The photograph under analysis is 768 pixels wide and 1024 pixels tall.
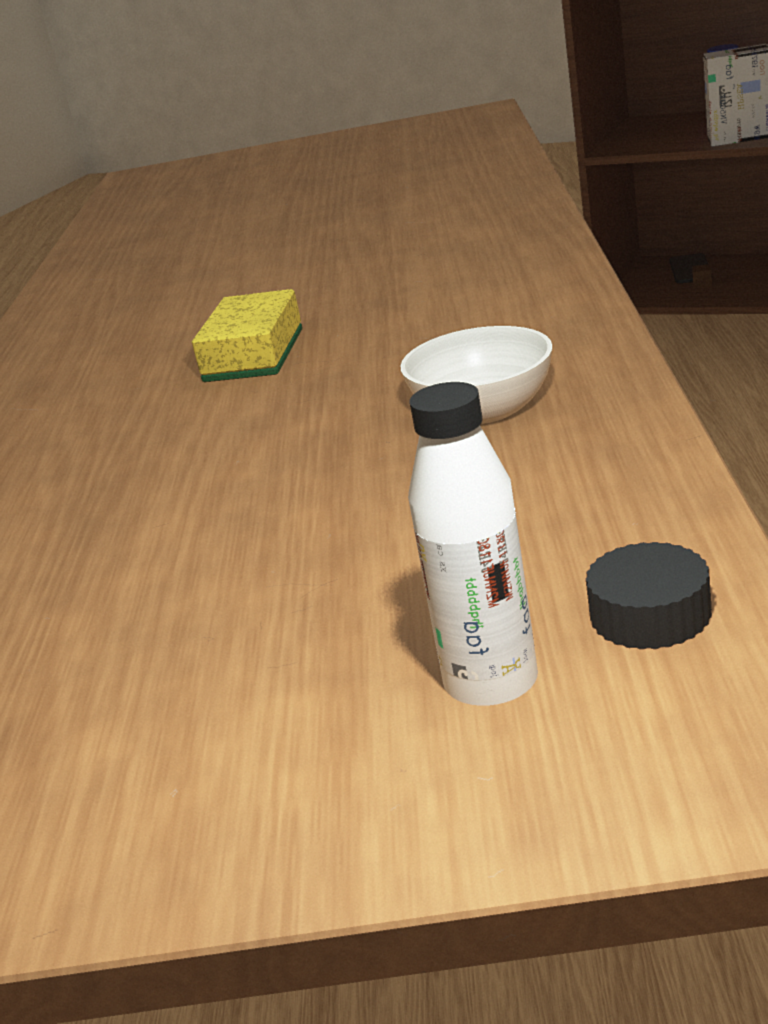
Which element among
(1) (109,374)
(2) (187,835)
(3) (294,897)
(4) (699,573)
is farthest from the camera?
(1) (109,374)

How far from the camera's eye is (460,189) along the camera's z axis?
1405 mm

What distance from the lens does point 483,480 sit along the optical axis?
545 millimetres

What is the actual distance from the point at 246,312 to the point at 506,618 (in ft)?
1.780

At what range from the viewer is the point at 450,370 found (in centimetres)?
90.8

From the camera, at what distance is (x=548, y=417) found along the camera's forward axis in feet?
2.804

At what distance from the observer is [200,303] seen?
1.208m

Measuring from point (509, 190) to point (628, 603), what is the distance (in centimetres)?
85.7

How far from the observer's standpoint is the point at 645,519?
71.6 centimetres

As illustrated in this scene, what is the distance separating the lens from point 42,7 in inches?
182.83

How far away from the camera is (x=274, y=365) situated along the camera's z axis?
1007 millimetres

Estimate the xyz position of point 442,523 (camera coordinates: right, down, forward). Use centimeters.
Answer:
(2.5, 0.5, 54.9)

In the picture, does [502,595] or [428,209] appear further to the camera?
[428,209]

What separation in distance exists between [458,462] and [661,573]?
0.141 meters

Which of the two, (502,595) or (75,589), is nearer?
(502,595)

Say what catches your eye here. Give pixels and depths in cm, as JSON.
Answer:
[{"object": "sponge", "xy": [248, 336], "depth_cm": 99.7}, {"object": "cap", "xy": [649, 595], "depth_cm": 60.6}]

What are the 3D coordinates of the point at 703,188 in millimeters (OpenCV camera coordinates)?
(702, -711, 2785)

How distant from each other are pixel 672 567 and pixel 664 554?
1.3cm
